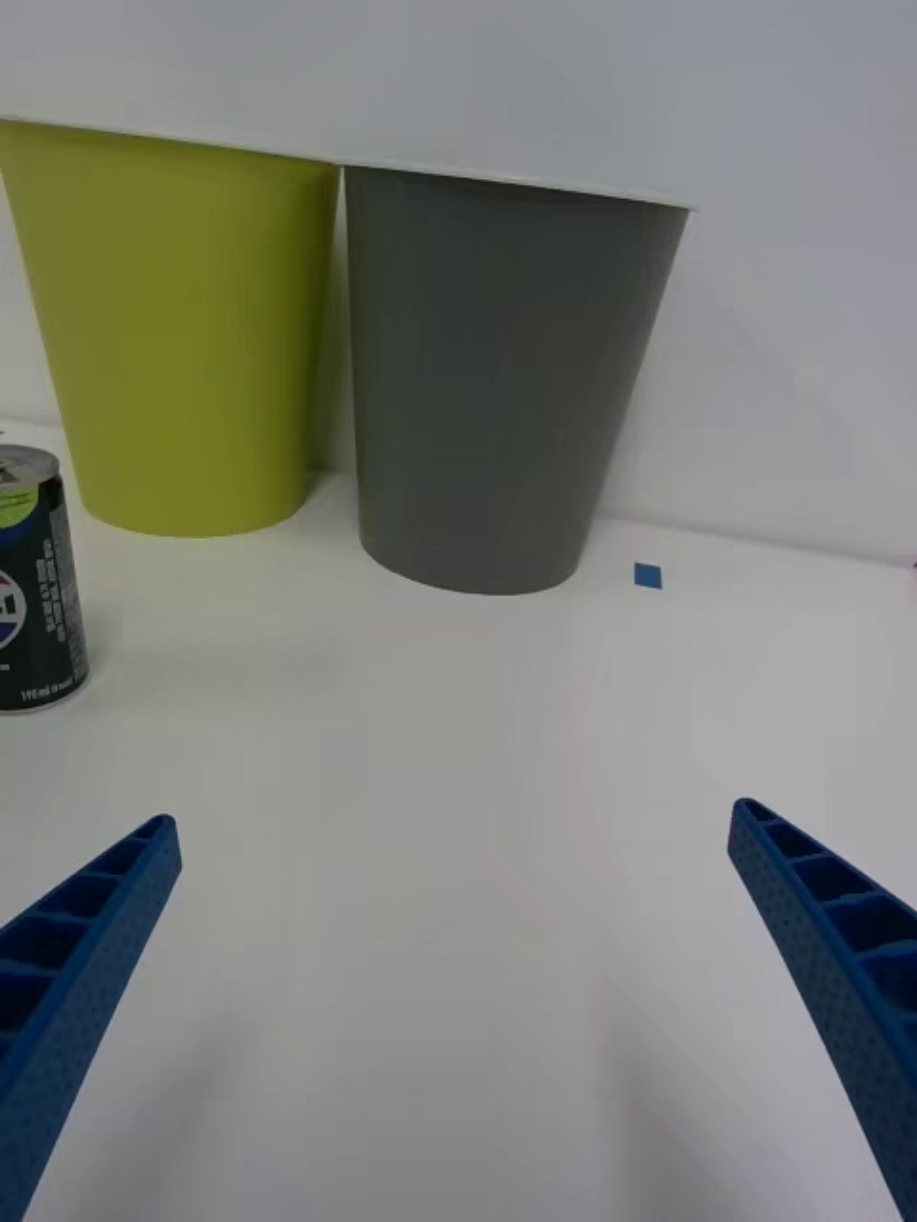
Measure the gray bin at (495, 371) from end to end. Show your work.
Real size ~ 22.5 cm
Edges: (465, 591), (517, 186)
Size in the image = sqrt((517 - 465)**2 + (591 - 186)**2) = 408 px
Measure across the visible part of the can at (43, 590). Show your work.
Real size ~ 10.8 cm
Edges: (43, 451), (43, 705)
Size in the image = 705 - 451 = 254 px
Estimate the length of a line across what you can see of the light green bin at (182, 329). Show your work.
Real size ~ 22.9 cm
Edges: (132, 529), (170, 141)
Size in the image = sqrt((170 - 132)**2 + (529 - 141)**2) = 390 px
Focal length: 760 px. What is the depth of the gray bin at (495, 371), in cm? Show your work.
Distance from the camera = focal length * real size / size in the image = 760 * 22.5 / 408 = 41.9 cm
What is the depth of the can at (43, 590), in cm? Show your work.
Distance from the camera = focal length * real size / size in the image = 760 * 10.8 / 254 = 32.3 cm
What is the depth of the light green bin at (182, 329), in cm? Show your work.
Distance from the camera = focal length * real size / size in the image = 760 * 22.9 / 390 = 44.6 cm
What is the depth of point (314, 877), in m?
0.27
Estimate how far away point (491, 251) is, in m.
0.36
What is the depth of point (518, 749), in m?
0.34
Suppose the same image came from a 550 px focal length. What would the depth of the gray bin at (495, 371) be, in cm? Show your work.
Distance from the camera = focal length * real size / size in the image = 550 * 22.5 / 408 = 30.3 cm
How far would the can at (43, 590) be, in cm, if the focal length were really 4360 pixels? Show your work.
Distance from the camera = focal length * real size / size in the image = 4360 * 10.8 / 254 = 185.4 cm
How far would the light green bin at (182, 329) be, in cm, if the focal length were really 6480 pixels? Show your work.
Distance from the camera = focal length * real size / size in the image = 6480 * 22.9 / 390 = 380.5 cm
